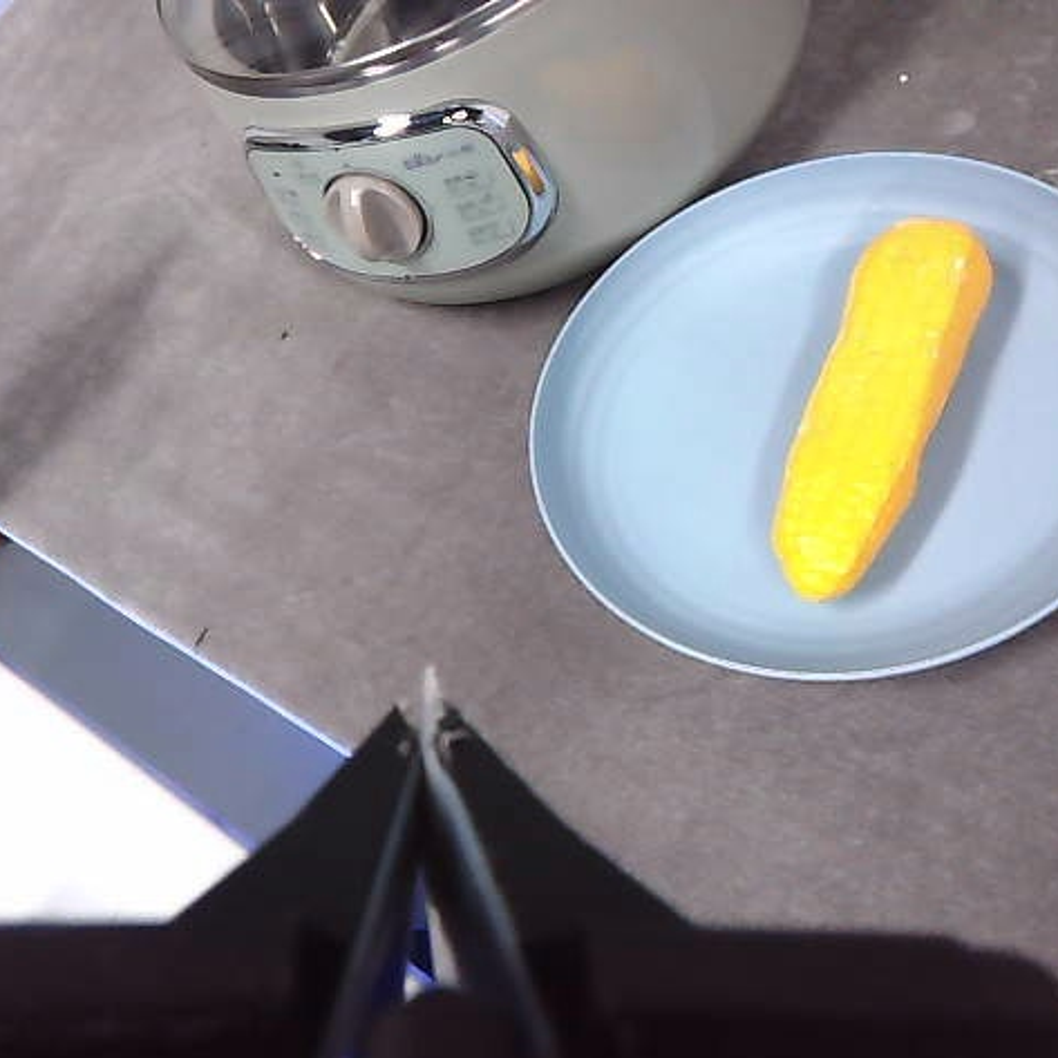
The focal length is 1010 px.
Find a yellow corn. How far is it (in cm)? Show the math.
Position in the image: (922, 280)
Edges: (801, 596), (945, 222)
Size in the image = √((945 − 801)² + (596 − 222)²) = 401 px
True size ≈ 12.9 cm
Distance from the camera = focal length × true size / size in the image = 1010 × 12.9 / 401 = 32.5 cm
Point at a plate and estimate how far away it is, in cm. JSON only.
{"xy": [683, 367], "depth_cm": 38.1}
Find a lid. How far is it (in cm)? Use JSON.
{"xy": [256, 45], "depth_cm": 39.6}
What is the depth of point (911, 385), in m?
0.306
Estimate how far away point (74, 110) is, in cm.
67.6
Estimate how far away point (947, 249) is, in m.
0.317
